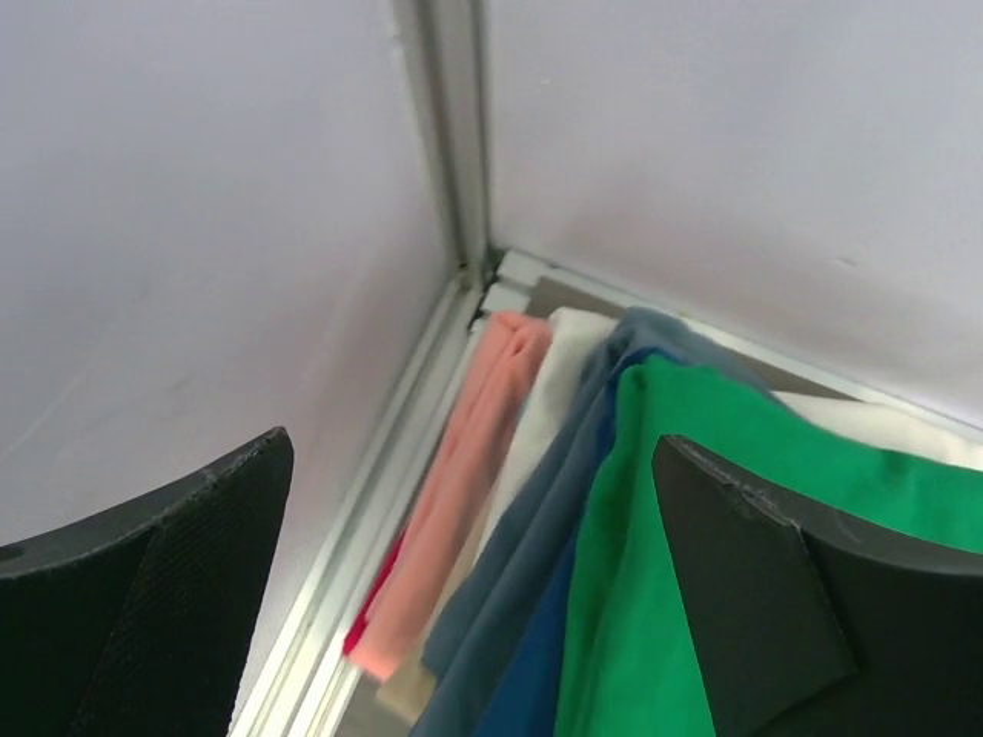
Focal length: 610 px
The green cloth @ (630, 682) is to the right of the end effector, true?
(a) No
(b) Yes
(b) Yes
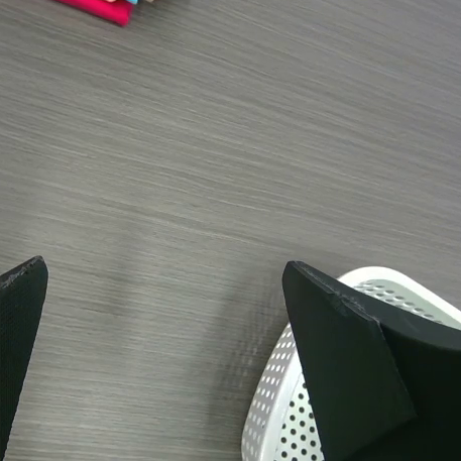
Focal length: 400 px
The white perforated basket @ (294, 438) is to the right of the end effector, true?
(a) No
(b) Yes
(b) Yes
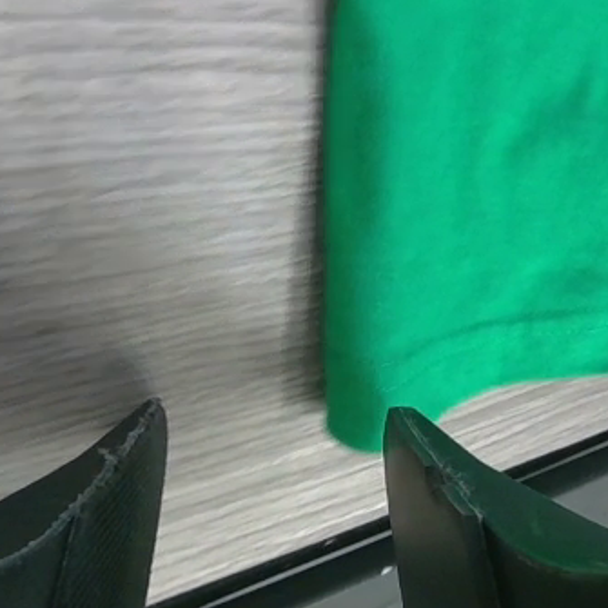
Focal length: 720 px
The green cloth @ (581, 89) is to the right of the end effector, true?
(a) No
(b) Yes
(b) Yes
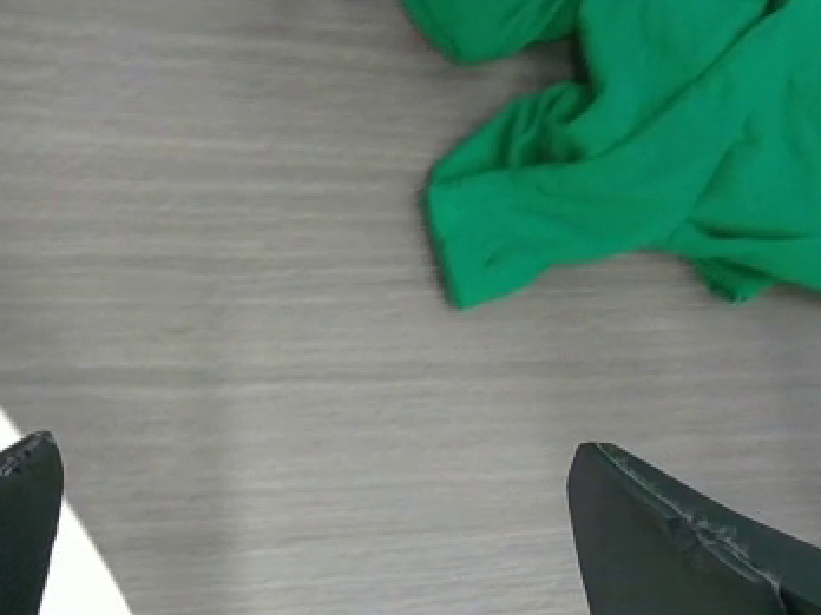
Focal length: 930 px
The green cloth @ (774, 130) is to the right of the end effector, true?
(a) Yes
(b) No
(a) Yes
